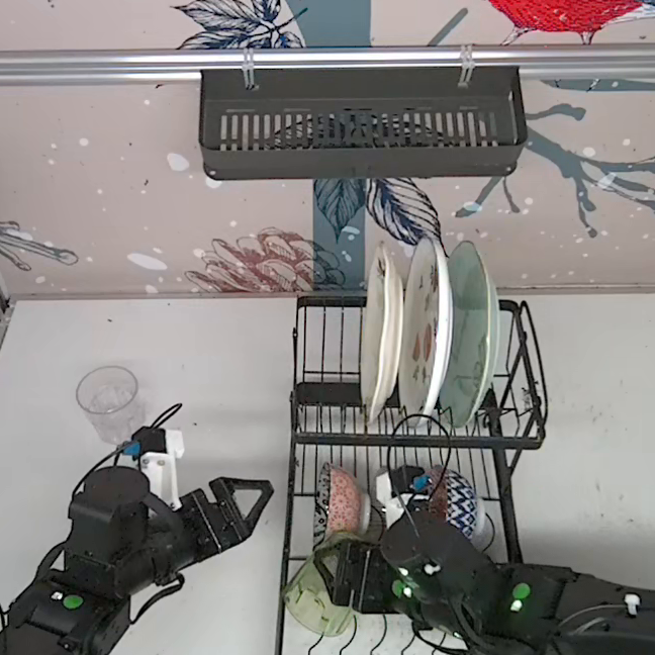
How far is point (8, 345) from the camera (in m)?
1.19
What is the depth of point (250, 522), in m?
0.73
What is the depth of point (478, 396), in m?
0.71
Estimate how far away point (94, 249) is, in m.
1.21
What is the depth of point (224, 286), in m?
1.27
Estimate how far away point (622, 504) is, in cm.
98.4
